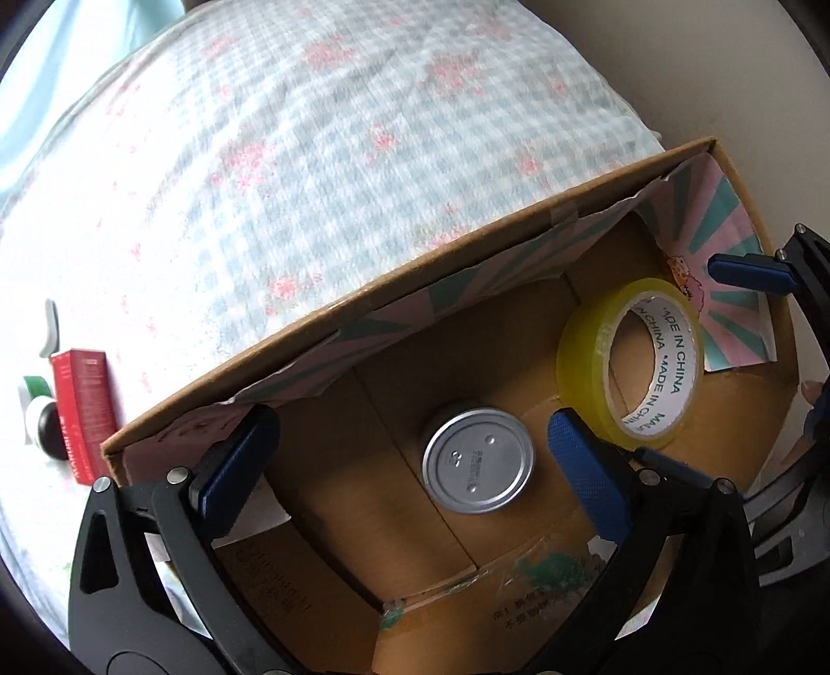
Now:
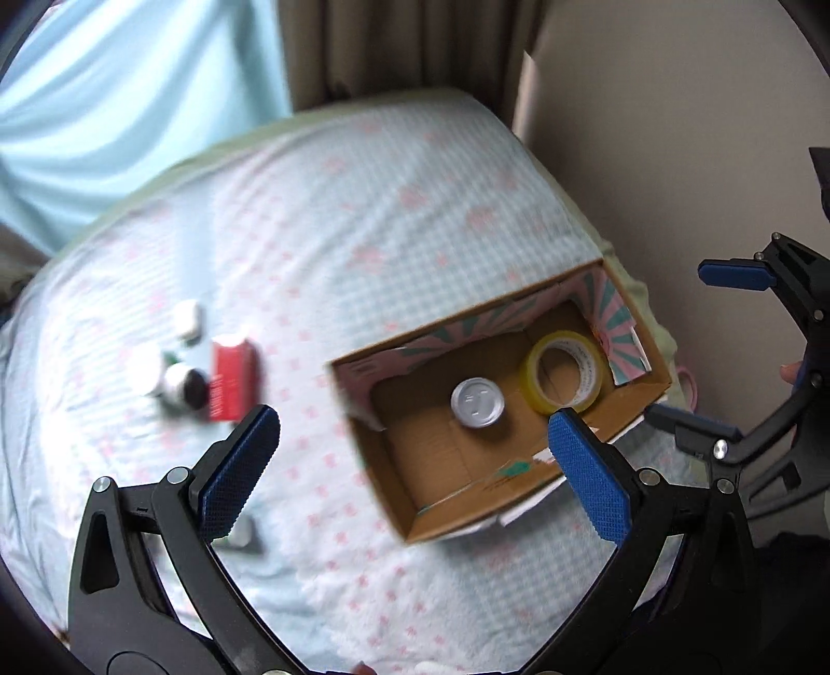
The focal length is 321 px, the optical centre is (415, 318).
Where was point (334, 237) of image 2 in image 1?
[196, 141]
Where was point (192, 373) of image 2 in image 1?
[49, 409]
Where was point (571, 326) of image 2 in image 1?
[640, 263]
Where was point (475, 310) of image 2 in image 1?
[468, 252]
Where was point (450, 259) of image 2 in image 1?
[399, 138]
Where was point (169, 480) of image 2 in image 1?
on the gripper
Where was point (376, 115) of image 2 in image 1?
out of view
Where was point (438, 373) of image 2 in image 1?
[388, 383]
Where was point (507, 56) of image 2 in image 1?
out of view
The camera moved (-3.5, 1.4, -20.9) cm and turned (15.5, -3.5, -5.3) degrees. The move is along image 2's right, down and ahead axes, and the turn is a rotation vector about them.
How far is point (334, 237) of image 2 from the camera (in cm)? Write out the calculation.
In image 1: (196, 141)
Lens distortion: too large to triangulate
Estimated depth ≈ 43.2 cm
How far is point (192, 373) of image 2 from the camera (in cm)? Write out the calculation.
In image 1: (49, 409)
Lens distortion: too large to triangulate
Estimated depth ≈ 32.3 cm
